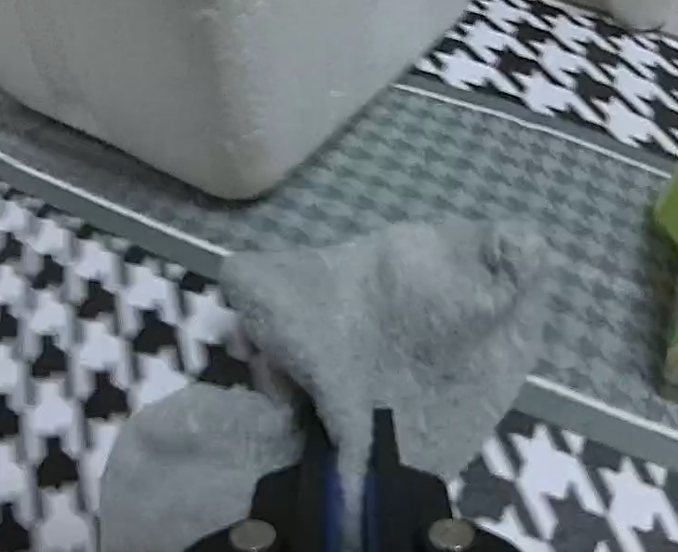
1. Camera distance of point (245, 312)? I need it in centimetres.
Approximately 13.5 cm.
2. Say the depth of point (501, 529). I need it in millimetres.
I'd say 117 mm.
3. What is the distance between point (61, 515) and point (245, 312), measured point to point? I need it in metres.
I get 0.071 m.
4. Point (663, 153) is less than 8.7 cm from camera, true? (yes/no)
No
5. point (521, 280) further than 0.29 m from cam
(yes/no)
No
